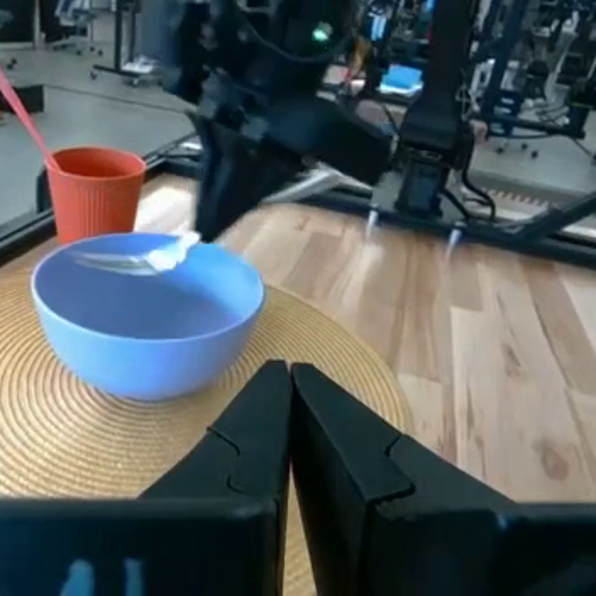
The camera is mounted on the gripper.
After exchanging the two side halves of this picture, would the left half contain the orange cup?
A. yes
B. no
B. no
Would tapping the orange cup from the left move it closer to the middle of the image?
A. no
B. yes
B. yes
